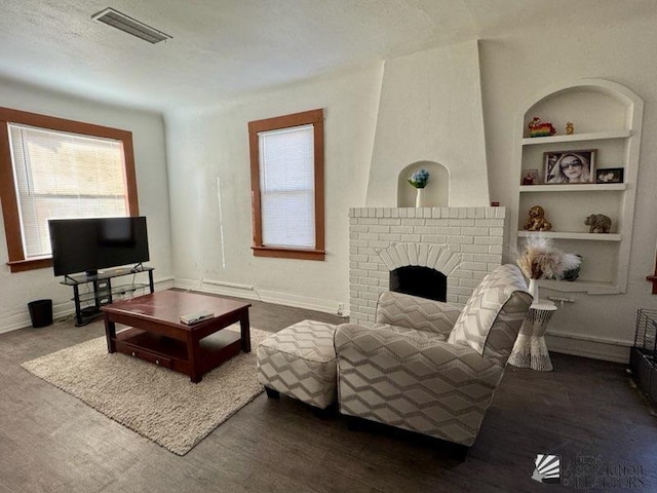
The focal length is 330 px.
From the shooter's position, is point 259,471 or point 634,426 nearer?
point 259,471

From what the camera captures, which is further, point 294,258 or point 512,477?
point 294,258

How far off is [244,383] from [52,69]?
3.40 m

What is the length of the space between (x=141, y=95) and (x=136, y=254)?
1912mm

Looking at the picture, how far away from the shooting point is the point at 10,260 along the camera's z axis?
11.3ft

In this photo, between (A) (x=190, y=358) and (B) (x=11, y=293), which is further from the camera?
(B) (x=11, y=293)

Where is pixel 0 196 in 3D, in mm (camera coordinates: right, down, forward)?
(-3336, -506, 3324)

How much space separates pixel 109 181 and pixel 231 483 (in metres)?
4.14

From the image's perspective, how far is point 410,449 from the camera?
5.50 ft

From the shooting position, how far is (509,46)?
2.70 m

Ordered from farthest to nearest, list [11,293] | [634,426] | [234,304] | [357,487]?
1. [11,293]
2. [234,304]
3. [634,426]
4. [357,487]

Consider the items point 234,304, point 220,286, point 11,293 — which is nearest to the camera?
point 234,304

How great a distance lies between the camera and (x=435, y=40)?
2.72 metres

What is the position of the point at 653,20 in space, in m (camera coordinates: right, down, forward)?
(2.29, -1.59, 2.30)

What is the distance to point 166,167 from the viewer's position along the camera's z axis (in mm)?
4926

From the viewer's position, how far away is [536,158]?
2791 millimetres

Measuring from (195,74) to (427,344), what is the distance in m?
3.35

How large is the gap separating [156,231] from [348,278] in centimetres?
307

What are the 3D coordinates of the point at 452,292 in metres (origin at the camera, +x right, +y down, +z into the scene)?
(1.11, 0.41, 2.92)

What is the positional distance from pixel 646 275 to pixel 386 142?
7.61ft

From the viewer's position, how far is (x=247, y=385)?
226 cm

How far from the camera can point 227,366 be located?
2527 mm

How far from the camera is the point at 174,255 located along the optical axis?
16.6 feet
